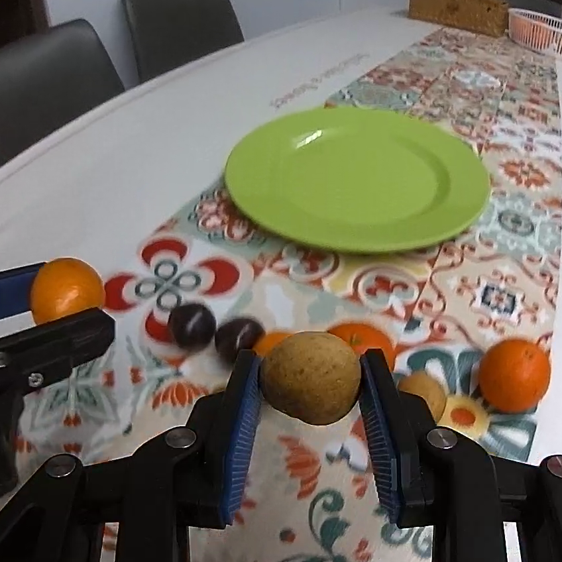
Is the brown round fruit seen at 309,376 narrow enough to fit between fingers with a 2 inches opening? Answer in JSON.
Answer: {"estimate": true}
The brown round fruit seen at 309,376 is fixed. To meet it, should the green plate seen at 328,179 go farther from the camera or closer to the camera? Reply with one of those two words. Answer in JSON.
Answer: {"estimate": "closer"}
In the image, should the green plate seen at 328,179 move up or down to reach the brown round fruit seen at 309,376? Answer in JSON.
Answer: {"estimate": "down"}
